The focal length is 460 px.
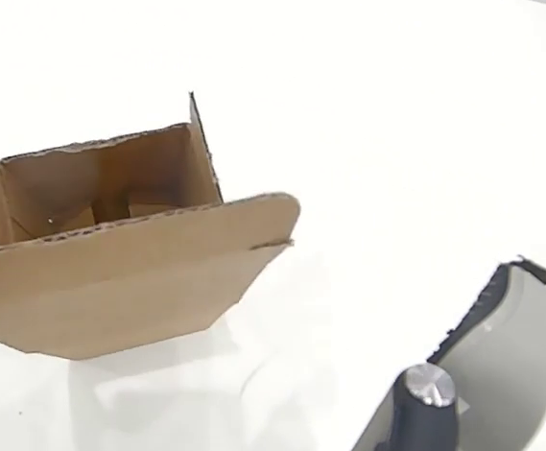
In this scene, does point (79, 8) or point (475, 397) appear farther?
point (79, 8)

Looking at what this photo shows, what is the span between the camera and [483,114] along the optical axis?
1.087ft

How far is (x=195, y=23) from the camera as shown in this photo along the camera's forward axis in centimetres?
31.1

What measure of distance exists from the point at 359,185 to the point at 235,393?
0.146m

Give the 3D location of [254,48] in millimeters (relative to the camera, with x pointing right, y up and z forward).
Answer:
(-15, 118, 314)

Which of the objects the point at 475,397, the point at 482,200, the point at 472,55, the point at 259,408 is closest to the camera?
the point at 475,397

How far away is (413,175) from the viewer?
306 millimetres

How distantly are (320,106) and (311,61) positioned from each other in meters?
0.034

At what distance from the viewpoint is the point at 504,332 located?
8.7 cm

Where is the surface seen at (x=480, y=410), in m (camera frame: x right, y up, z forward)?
(0.035, -0.032, 0.082)

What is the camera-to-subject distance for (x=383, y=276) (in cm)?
28.1

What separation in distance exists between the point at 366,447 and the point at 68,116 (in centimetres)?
26.3

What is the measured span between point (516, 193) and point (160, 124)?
0.757 ft

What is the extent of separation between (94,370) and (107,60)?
19.6 centimetres

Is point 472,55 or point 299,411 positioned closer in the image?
point 299,411

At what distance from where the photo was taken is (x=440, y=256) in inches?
11.53

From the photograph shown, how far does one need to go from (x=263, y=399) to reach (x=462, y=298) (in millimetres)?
132

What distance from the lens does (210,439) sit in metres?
0.234

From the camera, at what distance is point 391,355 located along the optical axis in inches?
10.55

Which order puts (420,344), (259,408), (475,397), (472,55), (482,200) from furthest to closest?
(472,55), (482,200), (420,344), (259,408), (475,397)

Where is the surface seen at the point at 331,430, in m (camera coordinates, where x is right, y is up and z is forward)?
(0.030, -0.111, 0.248)

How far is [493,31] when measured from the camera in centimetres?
35.6

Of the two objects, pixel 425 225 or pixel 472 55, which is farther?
pixel 472 55
